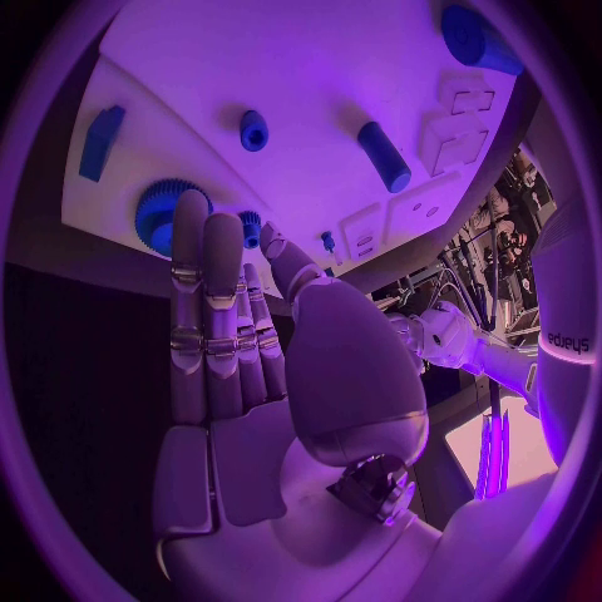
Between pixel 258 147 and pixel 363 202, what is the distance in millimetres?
135

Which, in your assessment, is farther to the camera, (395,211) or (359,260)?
(359,260)

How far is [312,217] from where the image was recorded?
163 mm

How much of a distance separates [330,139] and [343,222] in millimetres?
105

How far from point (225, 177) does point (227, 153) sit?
2.6 centimetres

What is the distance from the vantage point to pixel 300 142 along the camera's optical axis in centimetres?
8.1

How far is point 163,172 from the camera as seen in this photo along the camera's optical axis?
2.81 inches

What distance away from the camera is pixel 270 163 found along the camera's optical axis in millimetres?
88

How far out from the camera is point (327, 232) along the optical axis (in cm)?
19.4

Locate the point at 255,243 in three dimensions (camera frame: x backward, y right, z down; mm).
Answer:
(-138, -36, -39)

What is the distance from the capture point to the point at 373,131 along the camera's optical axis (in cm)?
7.4

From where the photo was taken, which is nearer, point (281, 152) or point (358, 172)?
point (281, 152)

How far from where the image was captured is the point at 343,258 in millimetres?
276

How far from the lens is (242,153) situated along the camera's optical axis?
0.249 ft

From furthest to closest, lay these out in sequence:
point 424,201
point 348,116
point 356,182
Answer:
point 424,201, point 356,182, point 348,116

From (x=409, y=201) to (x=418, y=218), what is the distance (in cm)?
6.8

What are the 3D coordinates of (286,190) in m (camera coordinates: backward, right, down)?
(-0.112, -0.008, -0.065)

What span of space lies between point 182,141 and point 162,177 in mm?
24

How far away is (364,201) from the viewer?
6.31 inches

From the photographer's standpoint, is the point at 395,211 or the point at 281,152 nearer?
the point at 281,152

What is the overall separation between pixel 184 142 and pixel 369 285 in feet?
1.832

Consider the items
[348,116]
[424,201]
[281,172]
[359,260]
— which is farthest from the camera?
[359,260]

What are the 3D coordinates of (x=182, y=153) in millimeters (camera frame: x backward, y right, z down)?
(-69, -66, -68)
